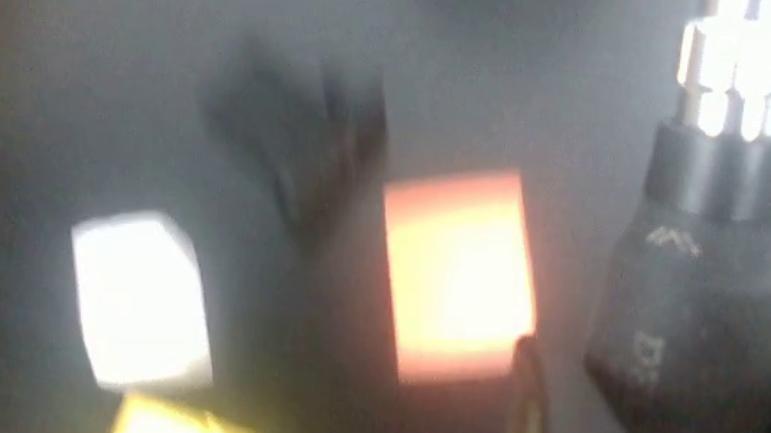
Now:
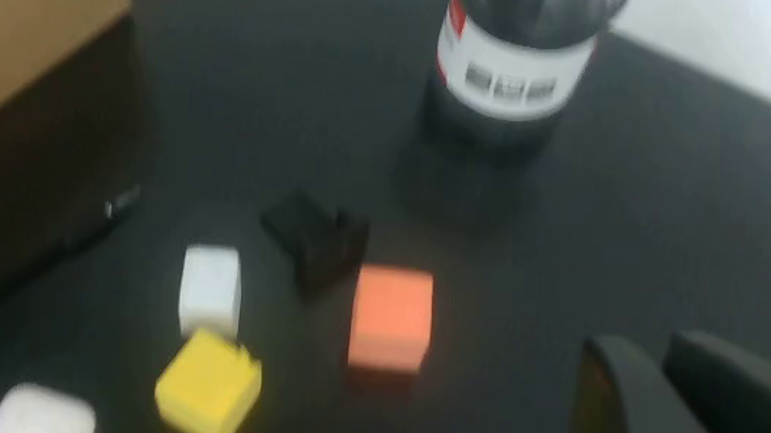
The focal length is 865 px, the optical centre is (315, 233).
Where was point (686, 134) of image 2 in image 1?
out of view
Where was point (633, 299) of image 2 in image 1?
out of view
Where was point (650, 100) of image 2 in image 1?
out of view
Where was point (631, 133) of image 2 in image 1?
out of view
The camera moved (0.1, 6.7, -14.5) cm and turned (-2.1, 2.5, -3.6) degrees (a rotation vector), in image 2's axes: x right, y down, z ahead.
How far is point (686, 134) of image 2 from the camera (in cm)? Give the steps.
Match in image 1: out of view, so can't triangulate
Depth ≈ 52.4 cm
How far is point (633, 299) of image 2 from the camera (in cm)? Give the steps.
Match in image 1: out of view, so can't triangulate
Depth ≈ 46.2 cm
